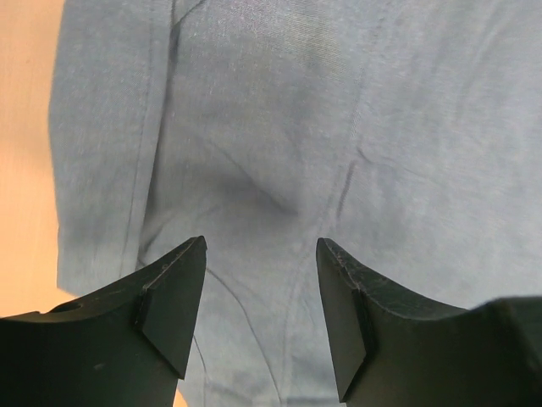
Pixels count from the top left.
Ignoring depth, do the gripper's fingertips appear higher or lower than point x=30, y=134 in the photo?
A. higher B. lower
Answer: B
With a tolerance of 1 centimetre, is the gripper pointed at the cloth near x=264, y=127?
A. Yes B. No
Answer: B
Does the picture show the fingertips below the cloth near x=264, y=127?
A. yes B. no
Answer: A
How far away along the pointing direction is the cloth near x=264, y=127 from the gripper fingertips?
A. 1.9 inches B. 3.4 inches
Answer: A
